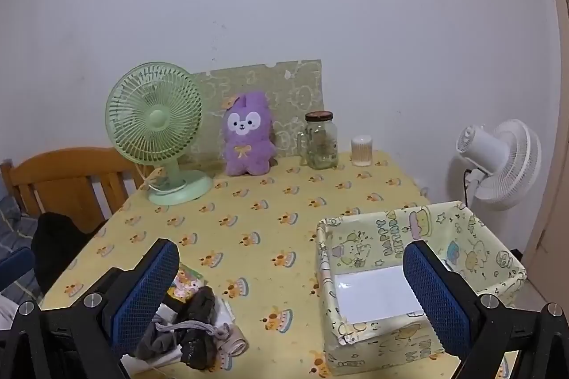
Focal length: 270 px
(1) If the photo were rotated 180 degrees, which side of the white fan located at (x=505, y=158) would the green desk fan located at (x=153, y=108) be on, right or left?
Solution: right
(2) A curtain drawn sideways across the camera's view hides the green desk fan located at (x=153, y=108) sooner than the purple plush rabbit. Was it drawn from the left or right?
Solution: left
(3) Is a small rightward camera yaw a good way to centre the white fan located at (x=505, y=158)?
Solution: yes
